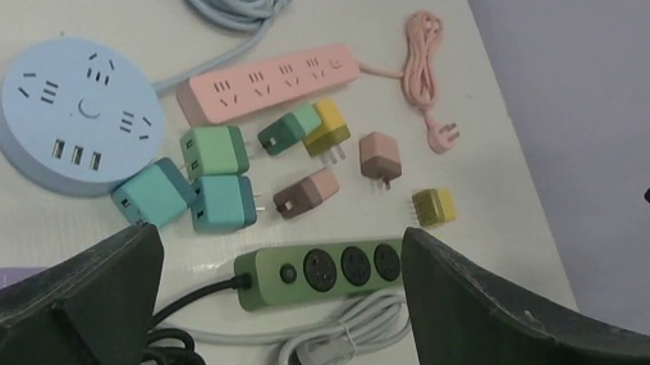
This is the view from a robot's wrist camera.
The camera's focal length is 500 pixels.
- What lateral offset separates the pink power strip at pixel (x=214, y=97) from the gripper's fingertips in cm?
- Left by 6.5 centimeters
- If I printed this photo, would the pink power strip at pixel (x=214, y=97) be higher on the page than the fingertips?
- Yes
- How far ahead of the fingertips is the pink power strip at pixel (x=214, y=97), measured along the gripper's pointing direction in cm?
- 23.0 centimeters
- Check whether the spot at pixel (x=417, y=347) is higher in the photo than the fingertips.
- No
